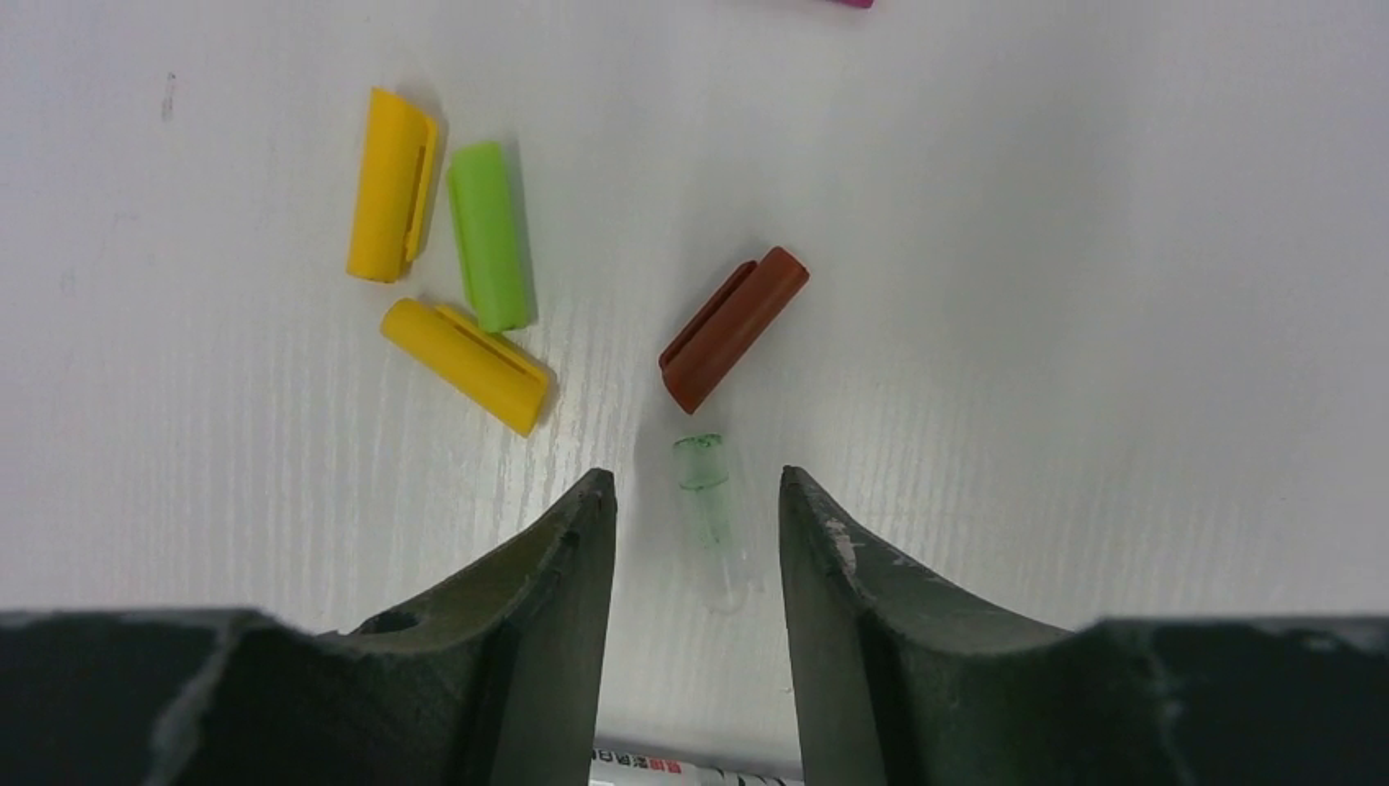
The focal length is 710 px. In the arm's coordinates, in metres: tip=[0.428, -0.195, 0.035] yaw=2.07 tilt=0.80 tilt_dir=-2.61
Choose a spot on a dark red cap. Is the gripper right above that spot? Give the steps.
Dark red cap: pixel (764, 282)
Where the gripper would land: (700, 467)
Error right in the picture ≈ 0.015 m
Error up in the picture ≈ 0.043 m
Picture right, in the arm's axes = (cos(yaw), sin(yaw)) = (cos(2.07), sin(2.07)) = (-0.479, 0.878)
Picture up, in the arm's axes = (-sin(yaw), cos(yaw)) = (-0.878, -0.479)
Move = error right × picture right + error up × picture up = 0.015 × (-0.479, 0.878) + 0.043 × (-0.878, -0.479) = (-0.045, -0.007) m
Goal = tip + move = (0.428, -0.195) + (-0.045, -0.007) = (0.383, -0.202) m
Distance to move = √((-0.045)² + (-0.007)²) = 0.046 m
Lined up (within 0.02 m)? 0.046 ≥ 0.02, so no
